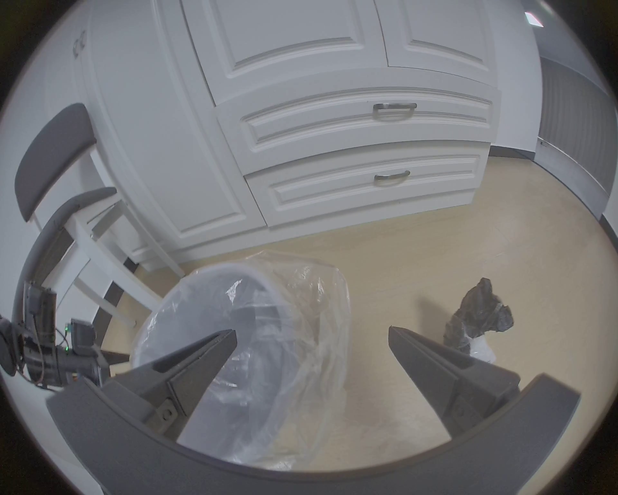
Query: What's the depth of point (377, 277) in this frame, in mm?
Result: 410 mm.
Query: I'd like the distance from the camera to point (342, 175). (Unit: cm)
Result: 42.5 cm.
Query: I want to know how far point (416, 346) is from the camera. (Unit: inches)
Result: 2.5 in.
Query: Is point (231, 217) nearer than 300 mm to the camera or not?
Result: Nope.
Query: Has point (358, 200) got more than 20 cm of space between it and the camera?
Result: Yep.
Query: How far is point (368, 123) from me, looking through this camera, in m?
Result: 0.315 m.
